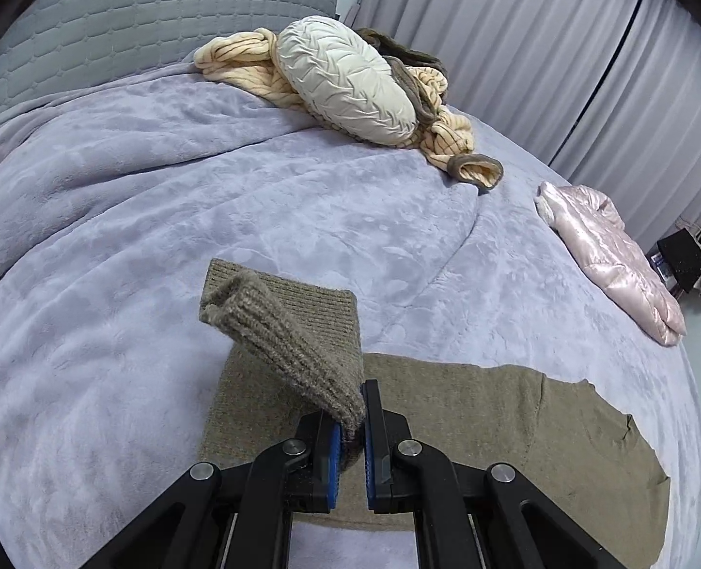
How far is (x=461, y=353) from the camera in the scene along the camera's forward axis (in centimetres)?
26.7

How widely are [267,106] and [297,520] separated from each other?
63.8 cm

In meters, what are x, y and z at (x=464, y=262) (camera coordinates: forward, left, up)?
(0.351, -0.140, 0.029)

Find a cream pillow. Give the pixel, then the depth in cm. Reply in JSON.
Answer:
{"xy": [350, 82], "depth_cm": 43.3}

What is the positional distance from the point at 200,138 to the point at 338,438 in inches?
18.38

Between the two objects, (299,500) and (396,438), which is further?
(396,438)

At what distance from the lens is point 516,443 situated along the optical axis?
0.215m

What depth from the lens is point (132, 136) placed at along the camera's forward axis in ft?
0.979

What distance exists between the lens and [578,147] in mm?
1154

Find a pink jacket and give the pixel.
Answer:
(613,252)

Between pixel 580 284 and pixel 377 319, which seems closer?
pixel 377 319

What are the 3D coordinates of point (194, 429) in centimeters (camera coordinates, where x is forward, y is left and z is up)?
(16.4, 10.6, -9.5)

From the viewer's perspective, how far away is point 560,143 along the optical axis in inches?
47.42

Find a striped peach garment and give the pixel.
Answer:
(239, 63)

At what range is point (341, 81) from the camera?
16.89 inches

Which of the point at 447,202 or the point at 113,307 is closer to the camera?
the point at 113,307

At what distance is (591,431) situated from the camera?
9.75 inches

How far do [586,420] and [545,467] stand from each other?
115mm

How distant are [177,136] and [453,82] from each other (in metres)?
1.566

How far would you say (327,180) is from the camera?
1.343 feet
